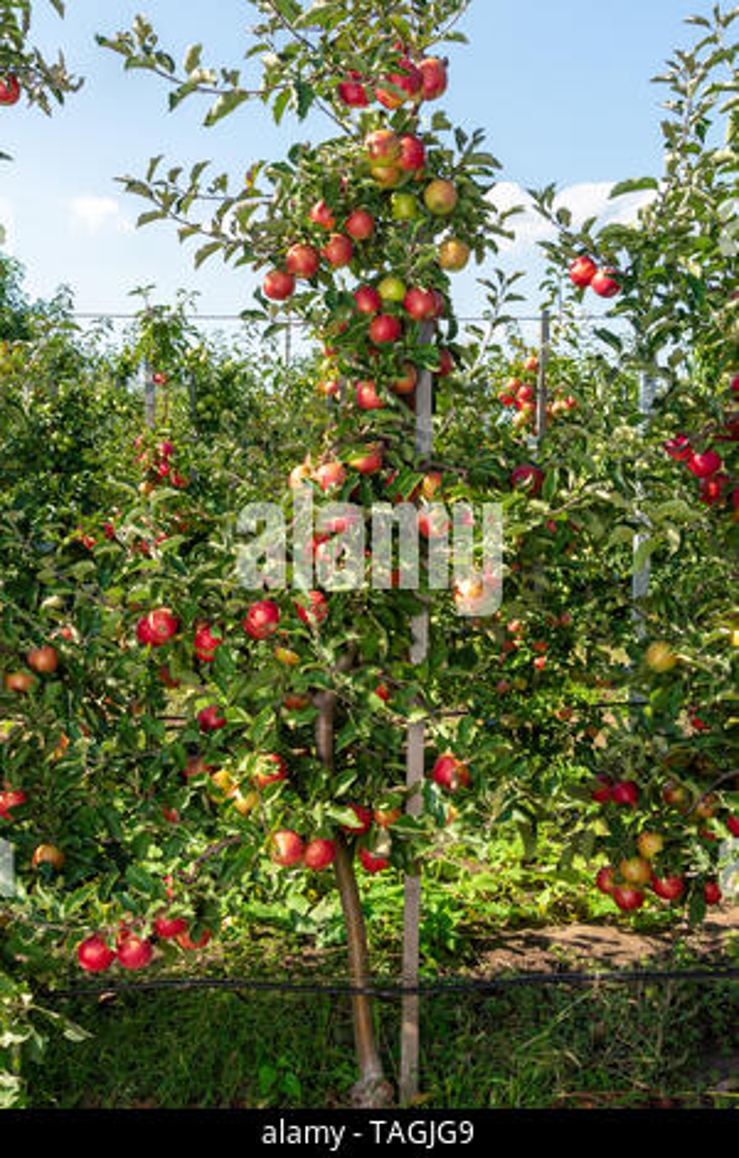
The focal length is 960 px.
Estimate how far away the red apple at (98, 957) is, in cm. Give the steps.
Endpoints: (95, 935), (95, 974)
Real size ≈ 8.8 cm
Size in the image = 974 - 935 = 39 px
Distance = focal length · real size / size in the image = 960 · 8.8 / 39 = 216.6 cm
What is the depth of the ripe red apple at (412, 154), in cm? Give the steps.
Endpoints: (412, 135), (412, 173)
Real size ≈ 8.8 cm
Size in the image = 173 - 135 = 38 px
Distance = focal length · real size / size in the image = 960 · 8.8 / 38 = 222.3 cm
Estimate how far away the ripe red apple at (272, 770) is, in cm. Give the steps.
Endpoints: (270, 753), (270, 785)
Real size ≈ 7.8 cm
Size in the image = 785 - 753 = 32 px
Distance = focal length · real size / size in the image = 960 · 7.8 / 32 = 234.0 cm
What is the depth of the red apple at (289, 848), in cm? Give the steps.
Endpoints: (287, 830), (287, 867)
Real size ≈ 8.5 cm
Size in the image = 867 - 830 = 37 px
Distance = focal length · real size / size in the image = 960 · 8.5 / 37 = 220.5 cm
